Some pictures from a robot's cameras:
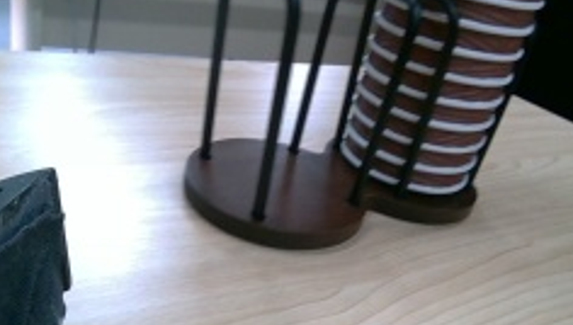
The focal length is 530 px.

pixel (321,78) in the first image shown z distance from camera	56.8 centimeters.
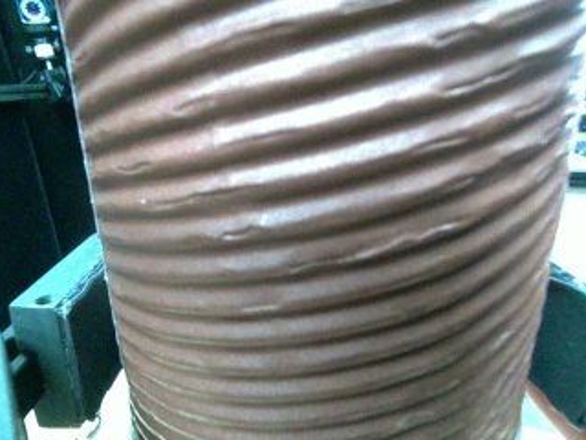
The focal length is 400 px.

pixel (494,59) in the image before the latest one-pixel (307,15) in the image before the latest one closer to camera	Pixel (494,59) in the image before the latest one.
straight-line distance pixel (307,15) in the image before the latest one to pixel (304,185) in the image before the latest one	159.9 centimeters.
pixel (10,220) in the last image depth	104.4 centimeters.
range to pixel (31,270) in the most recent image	110.9 centimeters.
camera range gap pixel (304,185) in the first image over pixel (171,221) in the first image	4.2 centimeters.
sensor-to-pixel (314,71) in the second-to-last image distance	33.0 centimeters.
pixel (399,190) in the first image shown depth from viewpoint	32.0 centimeters.
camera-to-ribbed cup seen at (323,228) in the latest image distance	4.6 centimeters.
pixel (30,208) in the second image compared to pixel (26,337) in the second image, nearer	Pixel (26,337) in the second image.
